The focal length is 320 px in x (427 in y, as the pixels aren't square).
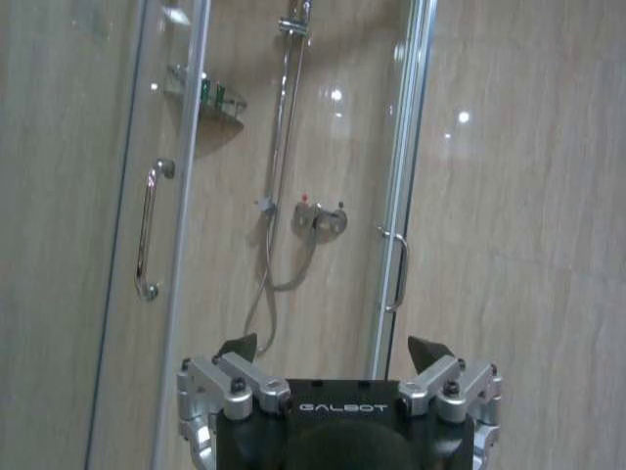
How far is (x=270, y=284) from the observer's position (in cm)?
128.3

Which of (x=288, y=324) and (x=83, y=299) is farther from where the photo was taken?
(x=288, y=324)

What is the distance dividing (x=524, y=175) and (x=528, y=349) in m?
0.499

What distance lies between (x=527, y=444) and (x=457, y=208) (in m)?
0.712

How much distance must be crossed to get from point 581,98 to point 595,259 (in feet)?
1.527

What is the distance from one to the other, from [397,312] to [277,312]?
0.474 metres

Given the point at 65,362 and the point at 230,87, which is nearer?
the point at 65,362

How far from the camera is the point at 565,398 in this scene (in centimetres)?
119.2

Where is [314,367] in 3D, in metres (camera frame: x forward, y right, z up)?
(1.256, -0.015, -0.387)

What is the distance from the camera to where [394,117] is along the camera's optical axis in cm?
94.5

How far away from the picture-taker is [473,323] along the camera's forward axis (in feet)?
4.031

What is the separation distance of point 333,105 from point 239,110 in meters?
0.384

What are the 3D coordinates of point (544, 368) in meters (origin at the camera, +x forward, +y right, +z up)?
(1.204, 0.854, -0.376)

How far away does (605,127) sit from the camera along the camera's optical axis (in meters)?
1.219

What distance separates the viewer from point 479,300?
1.232 m

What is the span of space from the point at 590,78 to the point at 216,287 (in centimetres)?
157.0

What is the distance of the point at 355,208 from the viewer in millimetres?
1278

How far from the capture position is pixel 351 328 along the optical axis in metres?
1.252

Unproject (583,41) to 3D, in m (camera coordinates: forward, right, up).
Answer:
(1.222, 1.009, 0.553)

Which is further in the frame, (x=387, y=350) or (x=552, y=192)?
(x=552, y=192)

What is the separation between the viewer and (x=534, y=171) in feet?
4.074
